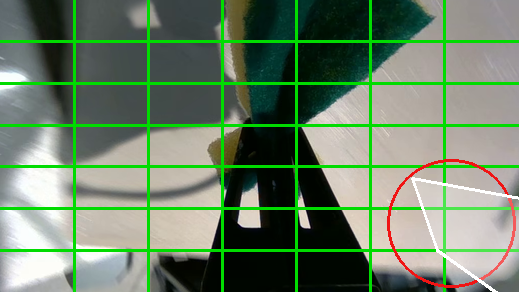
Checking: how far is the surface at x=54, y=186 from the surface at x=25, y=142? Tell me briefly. Around 4.9 cm, point to point.
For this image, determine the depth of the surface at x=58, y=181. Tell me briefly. Its depth is about 29.7 cm.
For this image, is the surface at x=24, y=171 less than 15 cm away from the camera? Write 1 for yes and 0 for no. 0
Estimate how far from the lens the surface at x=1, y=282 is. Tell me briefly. The camera is 30.2 cm from the surface at x=1, y=282.
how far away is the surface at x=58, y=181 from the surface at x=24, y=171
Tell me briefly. 2.9 cm or so.
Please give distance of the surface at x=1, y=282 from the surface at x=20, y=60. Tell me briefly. Looks like 21.1 cm.
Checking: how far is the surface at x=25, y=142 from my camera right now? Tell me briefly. It's about 27.5 cm away.
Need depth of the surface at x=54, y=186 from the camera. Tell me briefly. Around 29.7 cm.
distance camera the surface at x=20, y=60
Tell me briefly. The camera is 26.3 cm from the surface at x=20, y=60.
